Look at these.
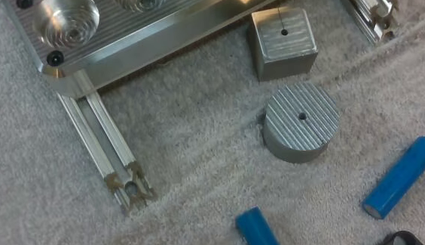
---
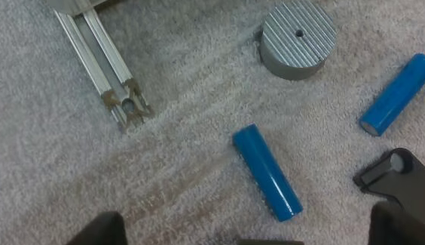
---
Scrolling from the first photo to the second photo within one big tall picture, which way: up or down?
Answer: Down.
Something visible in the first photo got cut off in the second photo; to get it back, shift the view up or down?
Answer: Up.
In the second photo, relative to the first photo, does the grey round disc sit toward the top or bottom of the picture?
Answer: Top.
